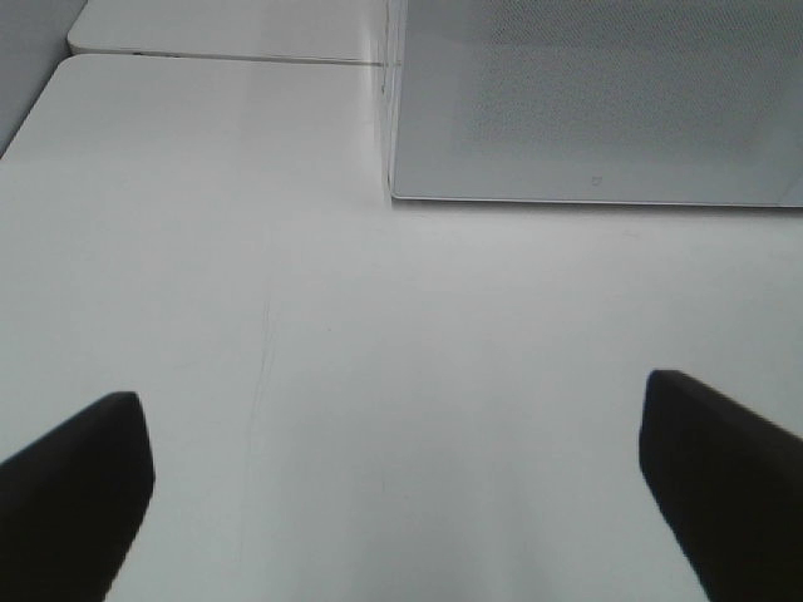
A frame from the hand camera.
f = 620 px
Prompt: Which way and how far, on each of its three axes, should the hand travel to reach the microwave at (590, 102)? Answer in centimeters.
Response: 15.4 cm right / 2.6 cm up / 39.4 cm forward

